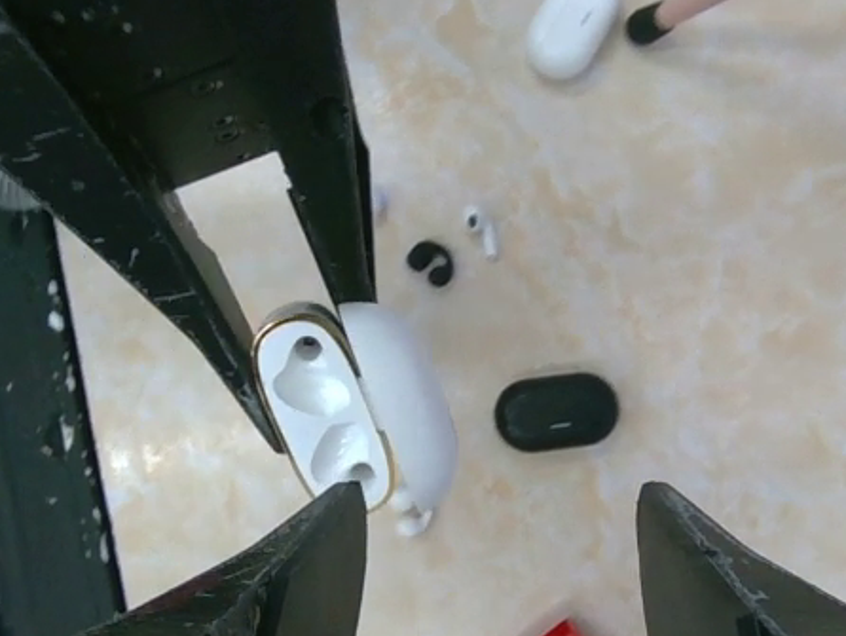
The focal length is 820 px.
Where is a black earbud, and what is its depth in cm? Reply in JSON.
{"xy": [425, 255], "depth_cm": 45.0}
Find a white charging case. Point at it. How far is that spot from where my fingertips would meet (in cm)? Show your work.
Where the fingertips would meet: at (502, 499), depth ≈ 14.9 cm
White charging case: at (571, 23), depth ≈ 44.5 cm
Ahead = object depth − fingertip depth = 44.5 − 14.9 = 29.6 cm
Right of the fingertips ≈ 3.0 cm
Down from the fingertips ≈ -21.7 cm
Distance = √(ahead² + right² + down²) = √(29.6² + 3.0² + (-21.7)²) = 36.8 cm
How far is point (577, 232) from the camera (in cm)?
46.2
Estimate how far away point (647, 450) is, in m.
0.456
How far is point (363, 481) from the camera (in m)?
0.200
